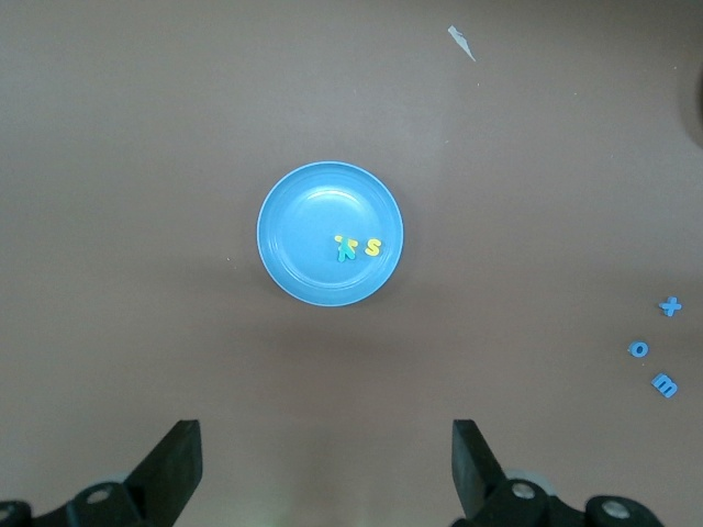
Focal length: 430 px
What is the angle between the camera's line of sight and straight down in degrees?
10
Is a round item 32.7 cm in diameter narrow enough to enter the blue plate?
no
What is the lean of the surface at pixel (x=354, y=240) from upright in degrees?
82
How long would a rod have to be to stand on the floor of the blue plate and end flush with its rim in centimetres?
2.0
